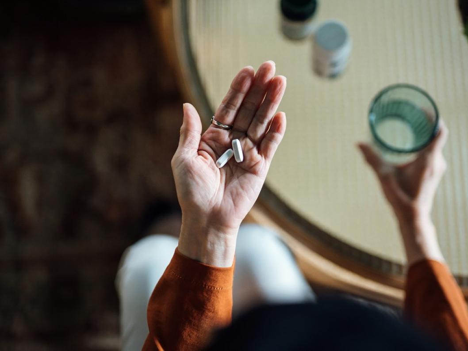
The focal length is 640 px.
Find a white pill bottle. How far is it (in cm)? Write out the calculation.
Pixel: (330, 48)
Endpoints: (327, 76), (335, 20)
Apparent size = √((335 - 327)² + (76 - 20)²) = 57 px
Actual size ≈ 7.9 cm
Distance from the camera = focal length · actual size / apparent size = 640 · 7.9 / 57 = 88.7 cm
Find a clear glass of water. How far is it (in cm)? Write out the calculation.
Pixel: (403, 122)
Endpoints: (394, 162), (409, 85)
Apparent size = √((409 - 394)² + (162 - 85)²) = 78 px
Actual size ≈ 10.7 cm
Distance from the camera = focal length · actual size / apparent size = 640 · 10.7 / 78 = 87.8 cm
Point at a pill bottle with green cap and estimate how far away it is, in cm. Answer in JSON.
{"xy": [298, 9], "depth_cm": 87.5}
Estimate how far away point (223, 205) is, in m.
0.77
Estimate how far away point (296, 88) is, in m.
0.95
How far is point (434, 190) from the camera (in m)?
0.88
